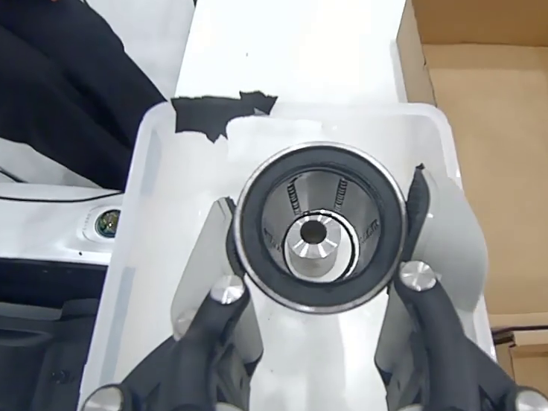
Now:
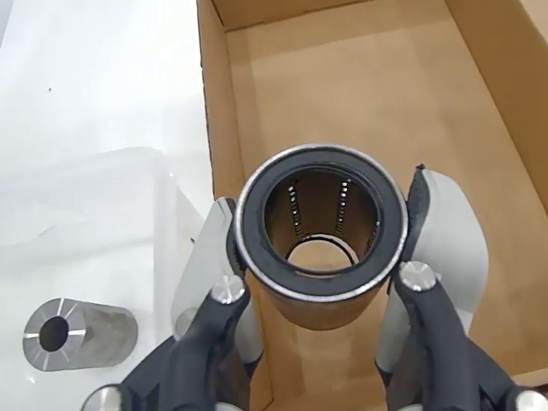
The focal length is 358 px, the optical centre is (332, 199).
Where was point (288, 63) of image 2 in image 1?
[452, 77]
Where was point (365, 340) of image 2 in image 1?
[520, 288]
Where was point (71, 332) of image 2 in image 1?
[332, 233]
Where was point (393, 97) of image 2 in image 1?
[533, 120]
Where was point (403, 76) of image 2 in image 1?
[540, 106]
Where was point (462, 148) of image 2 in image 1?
out of view
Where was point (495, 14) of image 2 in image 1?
out of view
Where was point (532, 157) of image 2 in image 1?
out of view
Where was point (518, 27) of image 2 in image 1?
out of view
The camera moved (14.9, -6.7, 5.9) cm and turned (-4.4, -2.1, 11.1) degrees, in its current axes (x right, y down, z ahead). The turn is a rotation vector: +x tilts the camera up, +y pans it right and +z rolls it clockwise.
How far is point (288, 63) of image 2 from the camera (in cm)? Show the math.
Same point in image 1: (452, 77)
Lens distortion: small
Corrected for the turn = (452, 77) rotated by (4.4, 2.1, -11.1) degrees = (441, 20)
Parallax in x = 441 - 288 = 153 px
Pixels from centre = 441 - 332 = 109 px
Depth = (focal length × move right - pixels from centre × move ahead) / parallax = (358 × 14.9 - 109 × 5.9) / 153 = (5334.2 - 643.1) / 153 = 4691.1 / 153 = 30.7 cm
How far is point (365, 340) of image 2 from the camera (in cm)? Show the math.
Same point in image 1: (520, 288)
Lens distortion: too large to triangulate
Depth ≈ 21.5 cm
